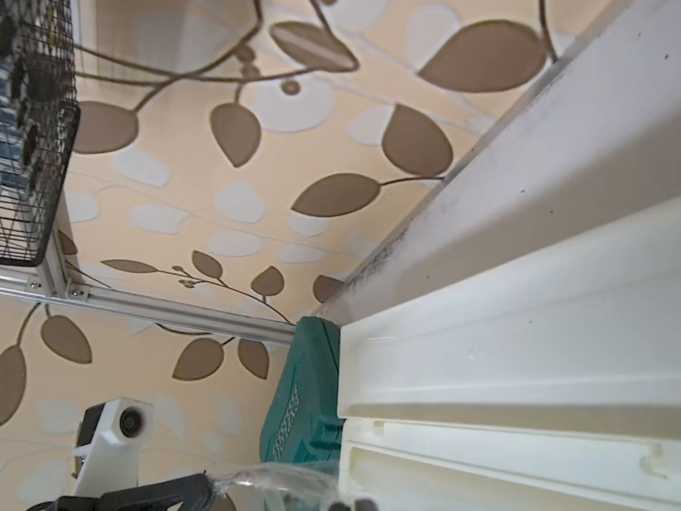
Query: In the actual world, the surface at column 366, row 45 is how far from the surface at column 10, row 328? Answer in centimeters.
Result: approximately 73.7cm
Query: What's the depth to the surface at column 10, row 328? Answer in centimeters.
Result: approximately 73.6cm
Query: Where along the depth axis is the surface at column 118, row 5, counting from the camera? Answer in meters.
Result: approximately 0.348m
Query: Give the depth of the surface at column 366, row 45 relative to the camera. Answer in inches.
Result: approximately 14.4in
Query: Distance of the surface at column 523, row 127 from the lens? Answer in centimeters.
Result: approximately 35.1cm
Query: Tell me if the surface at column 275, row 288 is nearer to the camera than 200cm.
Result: yes
